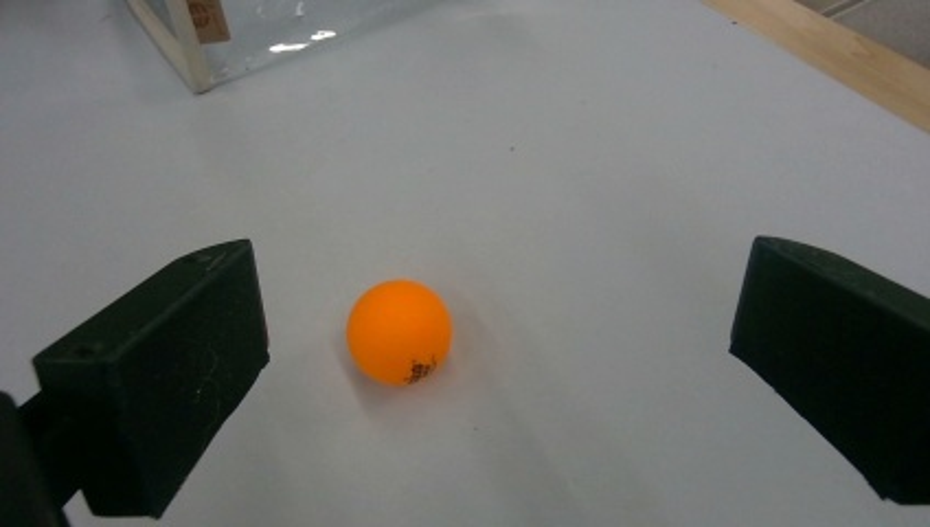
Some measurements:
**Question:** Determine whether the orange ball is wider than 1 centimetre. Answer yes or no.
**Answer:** yes

